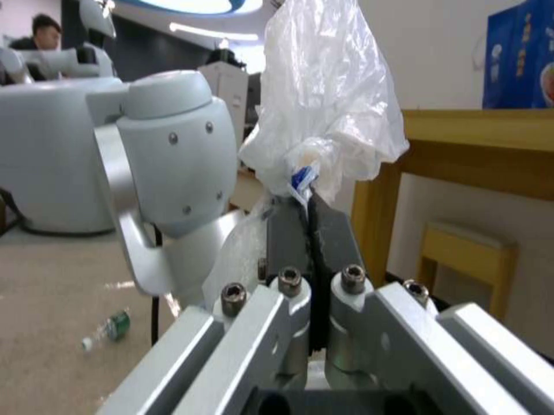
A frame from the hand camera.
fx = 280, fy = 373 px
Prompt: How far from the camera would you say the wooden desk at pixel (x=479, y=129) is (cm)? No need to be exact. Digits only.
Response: 101

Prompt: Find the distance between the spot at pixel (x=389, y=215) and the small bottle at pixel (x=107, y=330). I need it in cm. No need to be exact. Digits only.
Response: 146

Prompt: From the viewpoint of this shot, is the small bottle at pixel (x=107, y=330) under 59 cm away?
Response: no

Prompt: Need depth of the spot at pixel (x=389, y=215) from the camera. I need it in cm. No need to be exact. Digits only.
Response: 167

